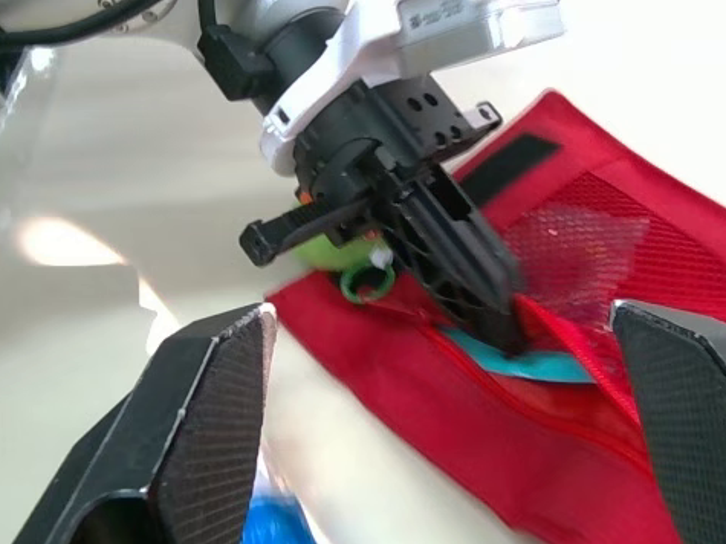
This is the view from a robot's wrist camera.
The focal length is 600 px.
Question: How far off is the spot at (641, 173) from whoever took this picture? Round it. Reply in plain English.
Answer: In this image, the depth of the spot at (641, 173) is roughly 11 in.

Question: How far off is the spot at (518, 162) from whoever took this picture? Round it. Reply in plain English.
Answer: In this image, the depth of the spot at (518, 162) is roughly 11 in.

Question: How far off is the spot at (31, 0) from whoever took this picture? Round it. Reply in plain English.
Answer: In this image, the depth of the spot at (31, 0) is roughly 9 in.

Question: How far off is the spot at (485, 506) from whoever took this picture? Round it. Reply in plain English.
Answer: In this image, the depth of the spot at (485, 506) is roughly 7 in.

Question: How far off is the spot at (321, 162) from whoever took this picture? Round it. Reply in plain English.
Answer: In this image, the depth of the spot at (321, 162) is roughly 8 in.

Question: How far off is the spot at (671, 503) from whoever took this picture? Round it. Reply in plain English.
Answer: In this image, the depth of the spot at (671, 503) is roughly 3 in.

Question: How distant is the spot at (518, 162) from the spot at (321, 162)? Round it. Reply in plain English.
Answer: The distance from the spot at (321, 162) to the spot at (518, 162) is 5 in.

